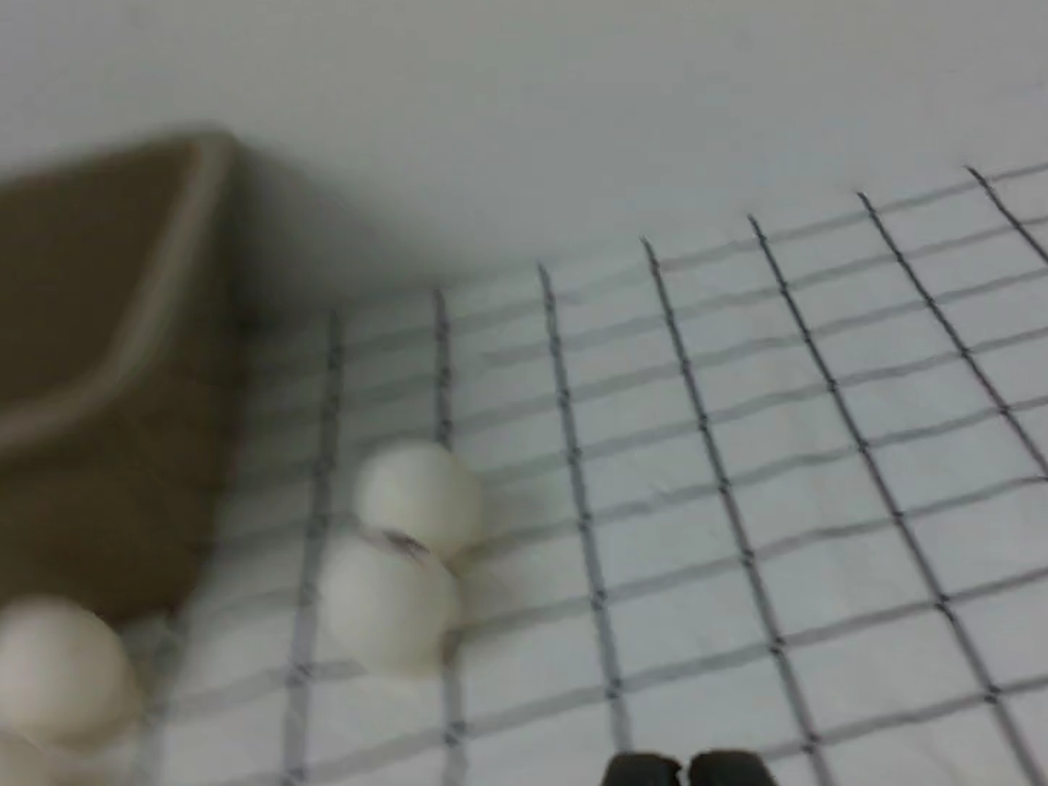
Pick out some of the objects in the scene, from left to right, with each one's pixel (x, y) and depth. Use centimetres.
1. white ball: [387, 599]; 37.7 cm
2. white ball: [420, 491]; 41.3 cm

